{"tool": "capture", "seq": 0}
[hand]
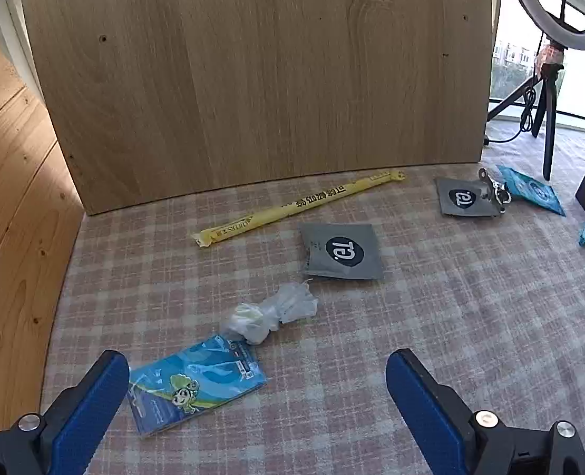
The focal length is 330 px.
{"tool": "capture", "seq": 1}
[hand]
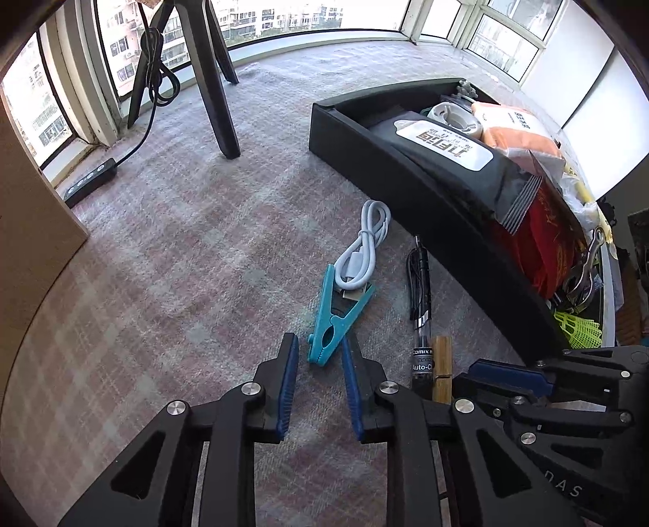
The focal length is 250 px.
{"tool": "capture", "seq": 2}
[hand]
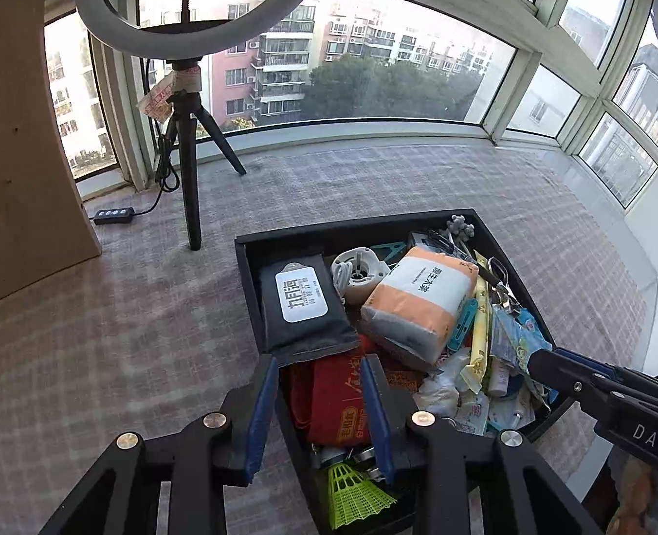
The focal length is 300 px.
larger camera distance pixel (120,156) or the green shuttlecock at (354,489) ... Pixel (120,156).
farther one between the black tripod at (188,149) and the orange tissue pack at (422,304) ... The black tripod.
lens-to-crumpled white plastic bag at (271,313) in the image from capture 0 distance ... 22.7 centimetres.
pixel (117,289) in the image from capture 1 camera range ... 12.3 centimetres.
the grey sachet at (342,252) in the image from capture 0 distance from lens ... 26.2 centimetres.
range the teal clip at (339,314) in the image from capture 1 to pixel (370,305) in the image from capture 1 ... 2.4 centimetres.
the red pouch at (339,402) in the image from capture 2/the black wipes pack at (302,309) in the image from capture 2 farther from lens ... The black wipes pack.
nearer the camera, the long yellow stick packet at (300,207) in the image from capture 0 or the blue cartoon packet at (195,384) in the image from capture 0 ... The blue cartoon packet.
